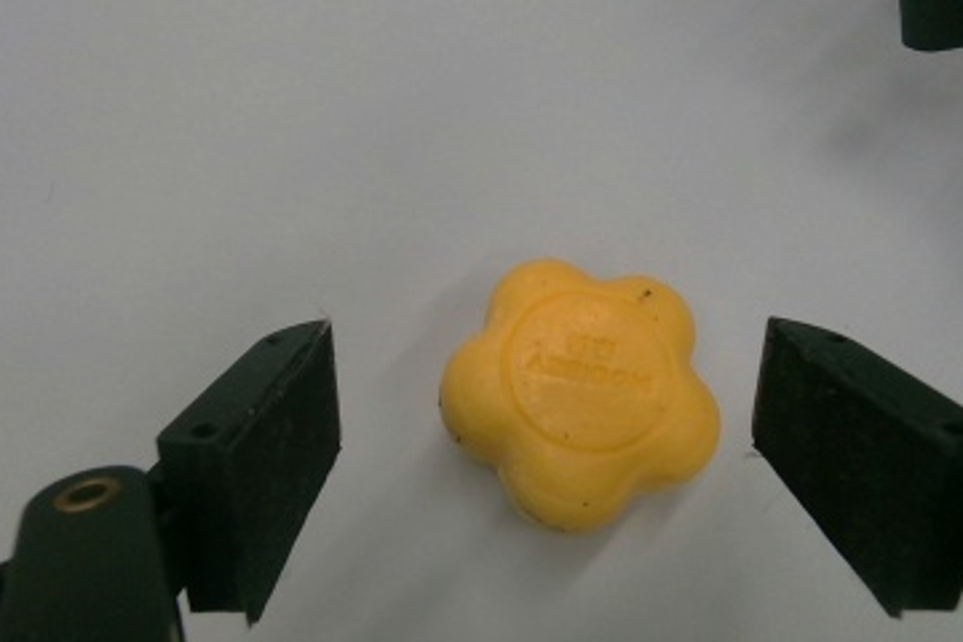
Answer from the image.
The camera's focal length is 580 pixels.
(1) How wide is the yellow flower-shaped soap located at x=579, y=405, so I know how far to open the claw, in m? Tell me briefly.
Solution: Looks like 0.059 m.
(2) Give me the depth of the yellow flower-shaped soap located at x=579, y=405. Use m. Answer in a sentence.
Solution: The camera is 0.124 m from the yellow flower-shaped soap located at x=579, y=405.
